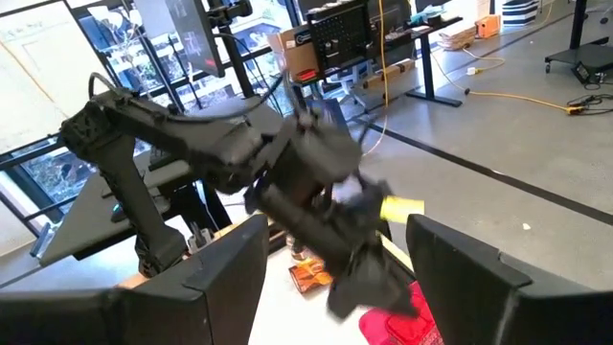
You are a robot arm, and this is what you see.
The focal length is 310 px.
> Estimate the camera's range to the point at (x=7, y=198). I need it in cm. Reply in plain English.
The range from the camera to the point at (x=7, y=198) is 270.5 centimeters.
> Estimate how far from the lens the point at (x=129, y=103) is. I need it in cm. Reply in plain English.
In this image, the depth of the point at (x=129, y=103) is roughly 37.9 centimeters.
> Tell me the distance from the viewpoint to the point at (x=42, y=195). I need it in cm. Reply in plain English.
From where the picture was taken, the point at (x=42, y=195) is about 284.4 centimeters away.
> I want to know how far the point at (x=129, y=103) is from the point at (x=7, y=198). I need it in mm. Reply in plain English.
The distance from the point at (x=129, y=103) to the point at (x=7, y=198) is 3392 millimeters.
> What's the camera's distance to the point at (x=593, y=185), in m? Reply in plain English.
The z-distance from the camera to the point at (x=593, y=185) is 1.747 meters.
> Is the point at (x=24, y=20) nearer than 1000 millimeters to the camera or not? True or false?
false
